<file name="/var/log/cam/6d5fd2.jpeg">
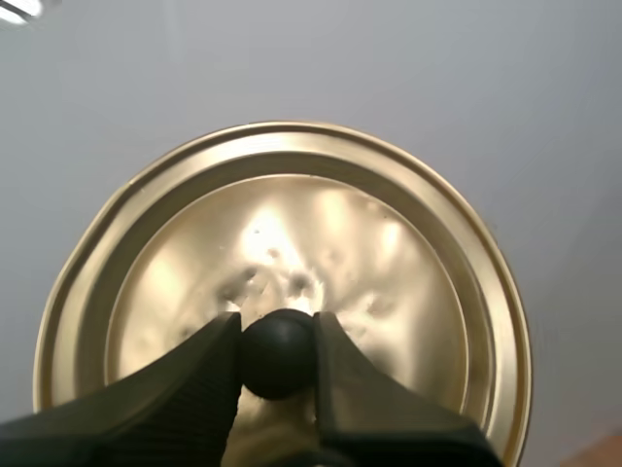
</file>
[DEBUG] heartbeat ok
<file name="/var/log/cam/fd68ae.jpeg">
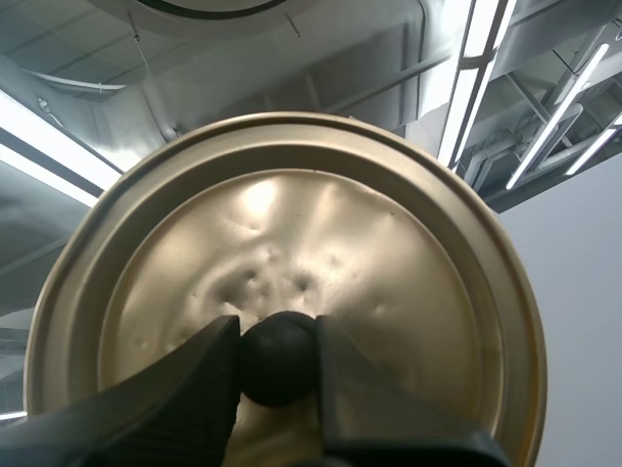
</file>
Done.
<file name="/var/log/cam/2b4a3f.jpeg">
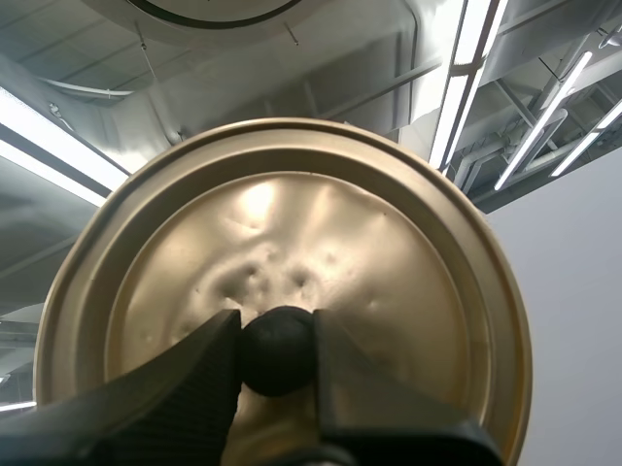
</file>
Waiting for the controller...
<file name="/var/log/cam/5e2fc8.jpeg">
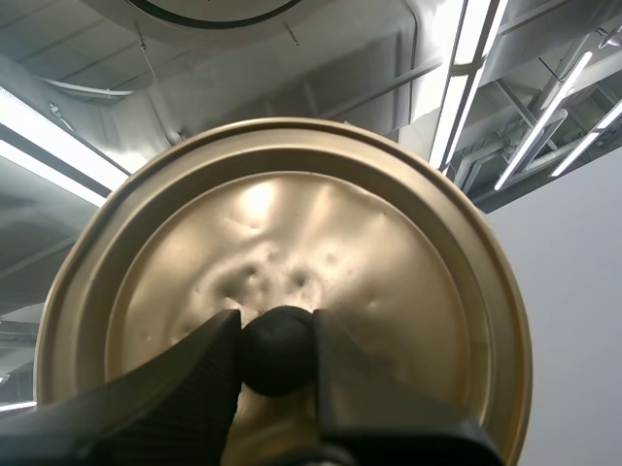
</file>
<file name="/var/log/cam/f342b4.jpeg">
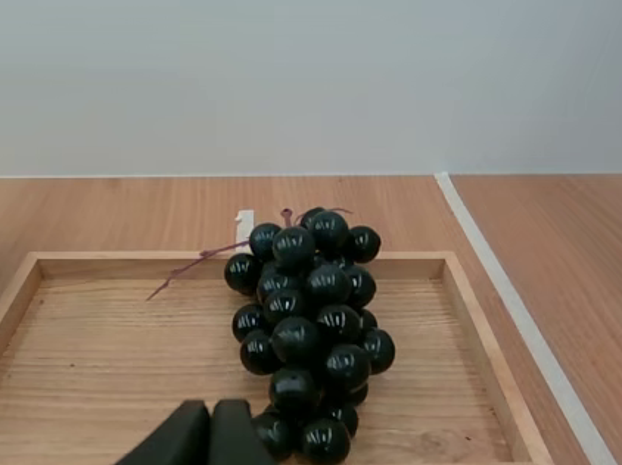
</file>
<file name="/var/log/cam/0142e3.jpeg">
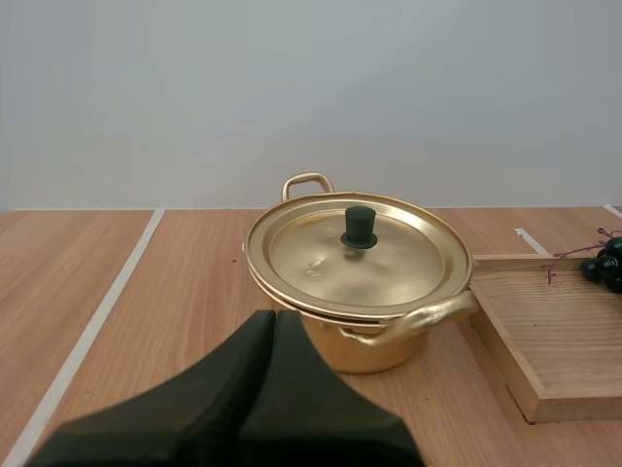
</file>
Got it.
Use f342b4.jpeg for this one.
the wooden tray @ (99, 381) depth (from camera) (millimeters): 272
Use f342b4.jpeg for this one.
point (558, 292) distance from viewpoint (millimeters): 360
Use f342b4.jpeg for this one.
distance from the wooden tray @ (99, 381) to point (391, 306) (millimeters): 163
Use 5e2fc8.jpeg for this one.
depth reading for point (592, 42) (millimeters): 2205
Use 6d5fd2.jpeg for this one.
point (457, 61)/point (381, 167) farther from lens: point (457, 61)
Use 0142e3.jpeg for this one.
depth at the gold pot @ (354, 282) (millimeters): 252
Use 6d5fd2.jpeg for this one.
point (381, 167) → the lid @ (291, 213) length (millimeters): 38
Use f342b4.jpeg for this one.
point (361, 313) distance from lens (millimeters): 280
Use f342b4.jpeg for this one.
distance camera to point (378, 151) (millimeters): 479
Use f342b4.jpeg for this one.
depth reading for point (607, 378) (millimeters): 297
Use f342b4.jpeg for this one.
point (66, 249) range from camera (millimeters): 384
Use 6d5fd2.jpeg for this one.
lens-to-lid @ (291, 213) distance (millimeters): 145
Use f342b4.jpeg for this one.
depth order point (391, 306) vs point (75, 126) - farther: point (75, 126)
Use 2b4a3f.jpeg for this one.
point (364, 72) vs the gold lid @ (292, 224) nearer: gold lid @ (292, 224)
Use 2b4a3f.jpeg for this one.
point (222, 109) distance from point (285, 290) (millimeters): 1576
